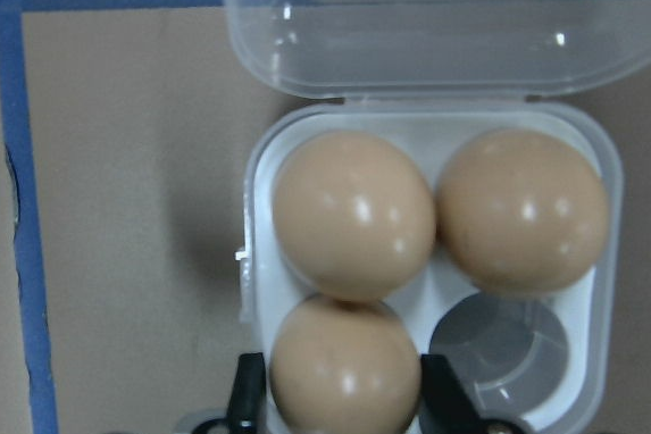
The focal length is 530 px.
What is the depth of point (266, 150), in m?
0.146
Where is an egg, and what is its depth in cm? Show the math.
Pixel: (345, 376)
Edge pixels: (270, 370), (419, 391)
Size in the image = √((419 - 270)² + (391 - 370)²) = 150 px
Actual size ≈ 3.9 cm
Distance = focal length × actual size / size in the image = 530 × 3.9 / 150 = 13.8 cm
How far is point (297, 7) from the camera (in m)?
0.171
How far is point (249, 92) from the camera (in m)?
0.178
